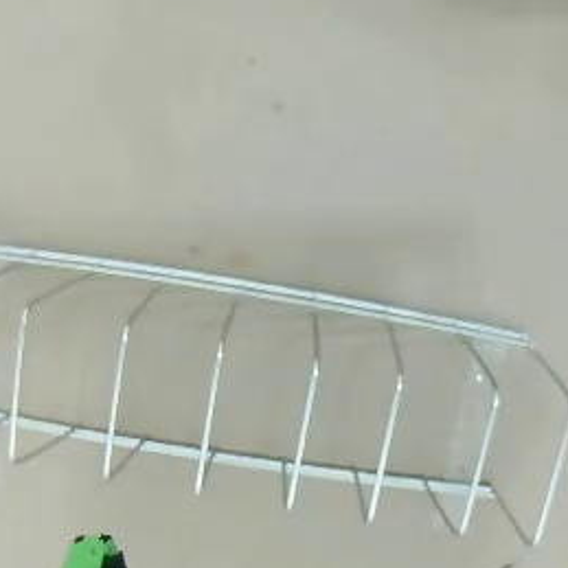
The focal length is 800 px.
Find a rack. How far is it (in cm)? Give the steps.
Location: (455, 494)
Edge pixels: (203, 492), (236, 279)
Span in pixels = sqrt((236 - 203)^2 + (492 - 279)^2) = 216 px
Physical span ≈ 11.4 cm
Distance from the camera = focal length * physical span / span in pixels = 800 * 11.4 / 216 = 42.2 cm
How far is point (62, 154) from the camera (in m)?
0.372
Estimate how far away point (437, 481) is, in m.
0.423
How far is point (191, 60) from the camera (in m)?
0.368
